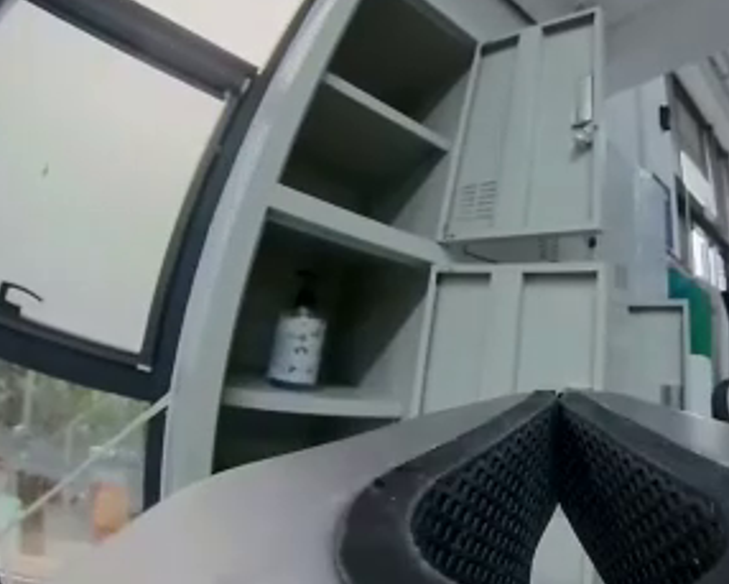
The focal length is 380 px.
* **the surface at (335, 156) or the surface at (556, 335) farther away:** the surface at (335, 156)
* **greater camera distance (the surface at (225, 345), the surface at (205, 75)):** the surface at (205, 75)
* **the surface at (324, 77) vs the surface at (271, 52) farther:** the surface at (271, 52)
